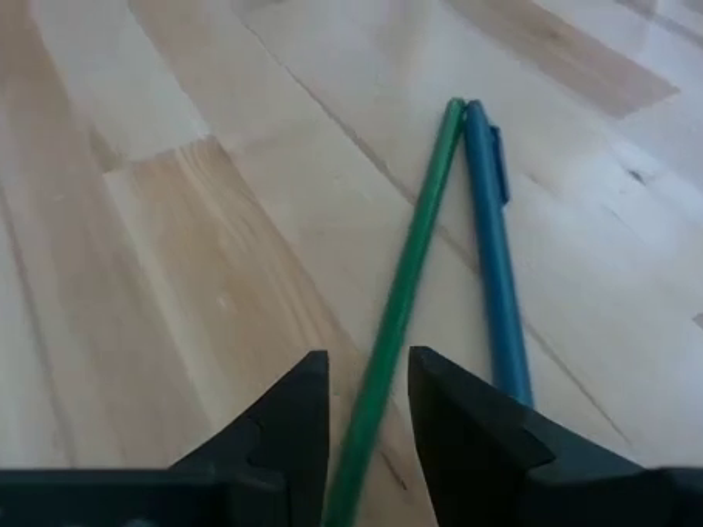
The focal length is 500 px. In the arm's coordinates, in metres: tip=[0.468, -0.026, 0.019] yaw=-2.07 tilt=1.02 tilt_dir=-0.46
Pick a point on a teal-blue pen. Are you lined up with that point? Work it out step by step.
Teal-blue pen: at (485, 155)
Going straight down, the gripper lands at: (365, 410)
Error right in the picture ≈ 0.048 m
Error up in the picture ≈ 0.091 m
Picture right, in the arm's axes = (cos(yaw), sin(yaw)) = (cos(-2.07), sin(-2.07)) = (-0.479, -0.878)
Picture up, in the arm's axes = (-sin(yaw), cos(yaw)) = (0.878, -0.479)
Move = error right × picture right + error up × picture up = 0.048 × (-0.479, -0.878) + 0.091 × (0.878, -0.479) = (0.057, -0.086) m
New position = tip + move = (0.468, -0.026) + (0.057, -0.086) = (0.525, -0.112) m
Length of the move = √(0.057² + (-0.086)²) = 0.103 m
Lined up (within 0.02 m)? 0.103 ≥ 0.02, so no
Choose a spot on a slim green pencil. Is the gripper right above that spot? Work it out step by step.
Slim green pencil: at (379, 376)
Going straight down, the gripper lands at: (365, 410)
Error right in the picture ≈ 0.004 m
Error up in the picture ≈ 0.009 m
Picture right, in the arm's axes = (cos(yaw), sin(yaw)) = (cos(-2.07), sin(-2.07)) = (-0.479, -0.878)
Picture up, in the arm's axes = (-sin(yaw), cos(yaw)) = (0.878, -0.479)
Move = error right × picture right + error up × picture up = 0.004 × (-0.479, -0.878) + 0.009 × (0.878, -0.479) = (0.006, -0.008) m
New position = tip + move = (0.468, -0.026) + (0.006, -0.008) = (0.474, -0.034) m
Length of the move = √(0.006² + (-0.008)²) = 0.010 m
Lined up (within 0.02 m)? 0.010 < 0.02, so yes
